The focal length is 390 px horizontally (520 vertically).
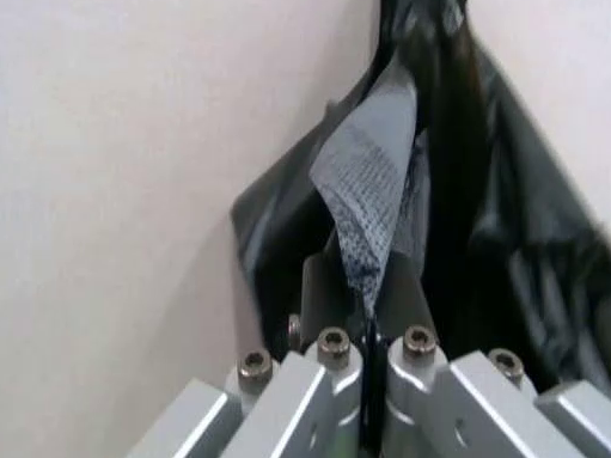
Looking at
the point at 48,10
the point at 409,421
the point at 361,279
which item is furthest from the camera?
the point at 48,10

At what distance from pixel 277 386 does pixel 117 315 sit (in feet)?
0.66

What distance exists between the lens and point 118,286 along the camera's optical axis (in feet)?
0.78

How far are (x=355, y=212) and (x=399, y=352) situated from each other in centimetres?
3.3

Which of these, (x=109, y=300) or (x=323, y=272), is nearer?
(x=323, y=272)

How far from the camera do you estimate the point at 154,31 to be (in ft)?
0.68

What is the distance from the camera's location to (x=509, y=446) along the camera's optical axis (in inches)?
2.49

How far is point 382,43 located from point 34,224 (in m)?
0.22

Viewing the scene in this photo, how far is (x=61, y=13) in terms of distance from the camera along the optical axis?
0.20m

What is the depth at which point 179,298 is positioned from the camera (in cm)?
25.2

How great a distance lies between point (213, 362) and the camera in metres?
0.27

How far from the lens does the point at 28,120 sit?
20.7 centimetres

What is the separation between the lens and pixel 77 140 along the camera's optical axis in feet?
0.69

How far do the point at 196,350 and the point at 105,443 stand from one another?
7.8 centimetres

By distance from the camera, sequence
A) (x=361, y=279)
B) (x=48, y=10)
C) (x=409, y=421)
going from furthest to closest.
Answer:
(x=48, y=10) → (x=361, y=279) → (x=409, y=421)

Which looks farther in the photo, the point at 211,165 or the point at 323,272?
the point at 211,165

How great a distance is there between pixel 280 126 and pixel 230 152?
33mm

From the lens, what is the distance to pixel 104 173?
218 millimetres

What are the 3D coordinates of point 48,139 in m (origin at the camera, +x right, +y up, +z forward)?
(-0.136, 0.035, 0.208)

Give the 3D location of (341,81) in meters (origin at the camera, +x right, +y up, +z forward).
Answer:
(0.023, 0.071, 0.250)

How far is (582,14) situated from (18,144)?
1.270 ft

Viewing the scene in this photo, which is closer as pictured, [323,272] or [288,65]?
[323,272]

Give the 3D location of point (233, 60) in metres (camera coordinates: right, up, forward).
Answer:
(-0.041, 0.072, 0.223)
